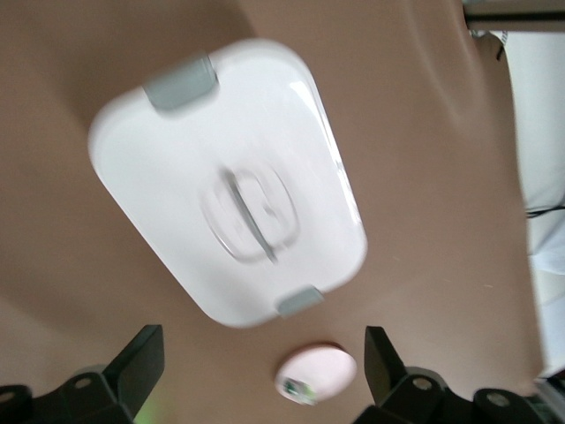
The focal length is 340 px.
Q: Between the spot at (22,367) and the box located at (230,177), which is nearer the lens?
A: The box located at (230,177)
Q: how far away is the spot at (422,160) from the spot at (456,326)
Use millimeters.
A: About 494 millimeters
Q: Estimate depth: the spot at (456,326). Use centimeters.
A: About 85.3 centimeters
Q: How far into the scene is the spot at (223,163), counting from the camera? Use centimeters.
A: About 35.8 centimeters
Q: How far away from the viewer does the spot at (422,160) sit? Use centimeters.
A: About 59.4 centimeters
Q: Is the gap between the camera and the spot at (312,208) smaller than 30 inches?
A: Yes
